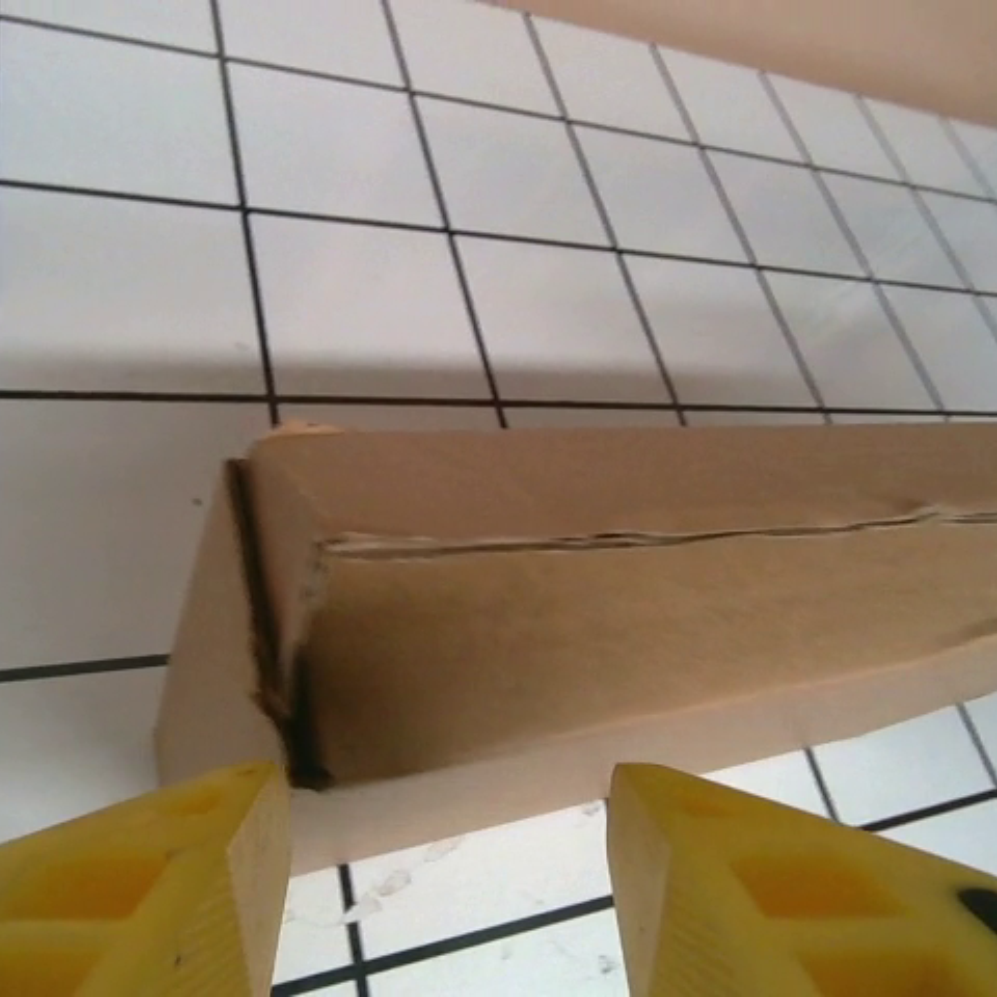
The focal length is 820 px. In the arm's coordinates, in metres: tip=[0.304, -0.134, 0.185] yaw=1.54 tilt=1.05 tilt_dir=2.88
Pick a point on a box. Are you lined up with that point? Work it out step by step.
Box: pixel (451, 624)
Where the gripper would land if lowered straight down: (218, 915)
Gap right in the picture ≈ 0.002 m
Gap up in the picture ≈ 0.024 m
Picture right, in the arm's axes = (cos(yaw), sin(yaw)) = (cos(1.54), sin(1.54)) = (0.031, 1.000)
Picture up, in the arm's axes = (-sin(yaw), cos(yaw)) = (-1.000, 0.031)
Move = gap right × picture right + gap up × picture up = 0.002 × (0.031, 1.000) + 0.024 × (-1.000, 0.031) = (-0.024, 0.003) m
New position = tip + move = (0.304, -0.134) + (-0.024, 0.003) = (0.280, -0.131) m
Length of the move = √((-0.024)² + 0.003²) = 0.024 m
Lined up (within 0.02 m)? 0.024 ≥ 0.02, so no
